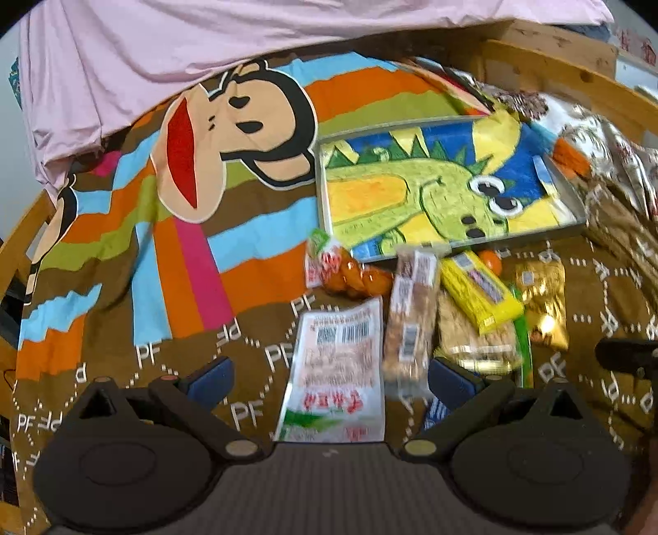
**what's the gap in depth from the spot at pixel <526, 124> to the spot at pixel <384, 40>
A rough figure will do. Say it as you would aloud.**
Seven inches

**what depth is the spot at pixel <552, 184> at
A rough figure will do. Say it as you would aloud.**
Thirteen inches

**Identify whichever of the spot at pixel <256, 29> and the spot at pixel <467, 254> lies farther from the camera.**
The spot at pixel <256, 29>

